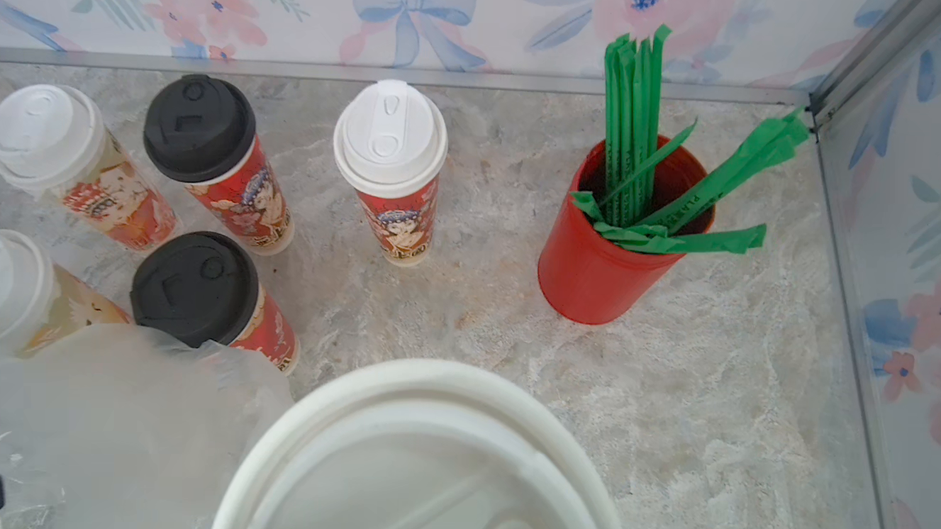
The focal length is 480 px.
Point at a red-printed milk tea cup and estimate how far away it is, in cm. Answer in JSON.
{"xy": [391, 142], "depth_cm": 36.3}
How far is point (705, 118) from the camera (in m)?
0.566
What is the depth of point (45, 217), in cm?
57.1
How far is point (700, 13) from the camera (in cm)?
51.8
